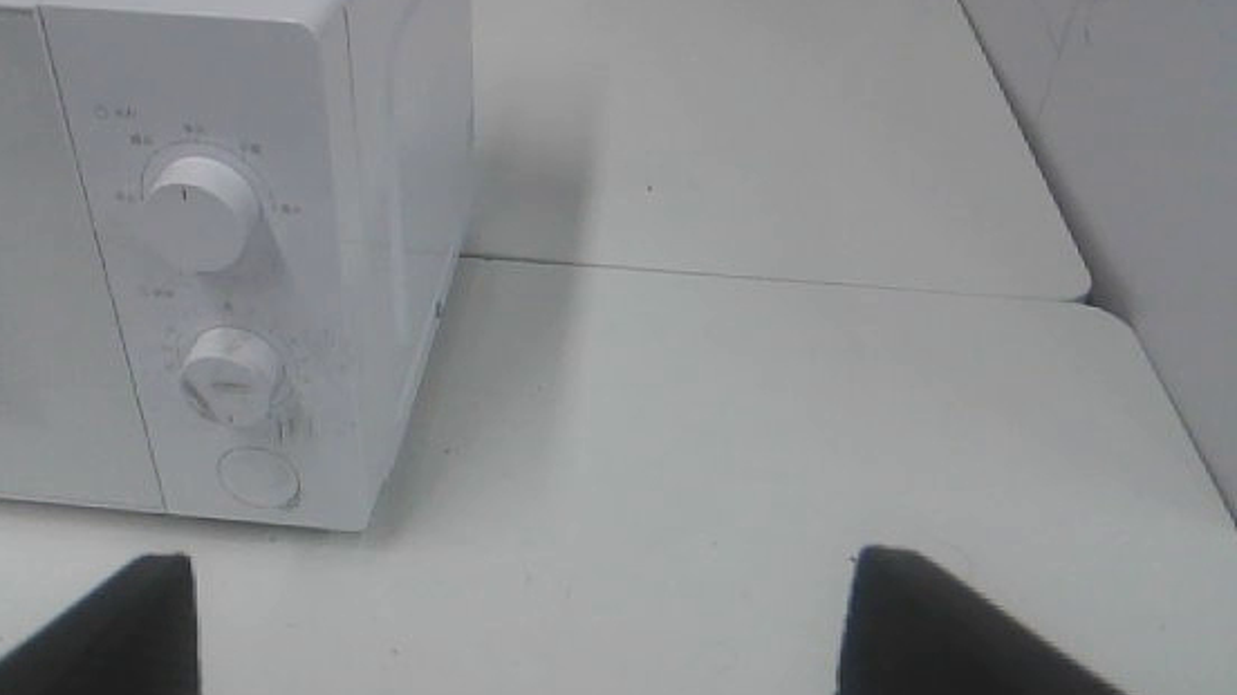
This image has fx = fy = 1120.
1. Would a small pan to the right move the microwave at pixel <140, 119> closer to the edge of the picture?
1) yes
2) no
1) yes
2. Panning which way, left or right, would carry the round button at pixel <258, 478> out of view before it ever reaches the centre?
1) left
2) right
2) right
